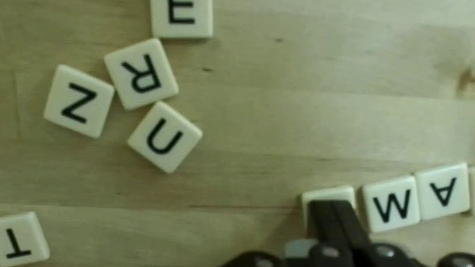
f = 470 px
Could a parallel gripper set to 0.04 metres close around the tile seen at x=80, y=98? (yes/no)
yes
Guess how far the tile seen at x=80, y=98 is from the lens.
15.1 centimetres, roughly.
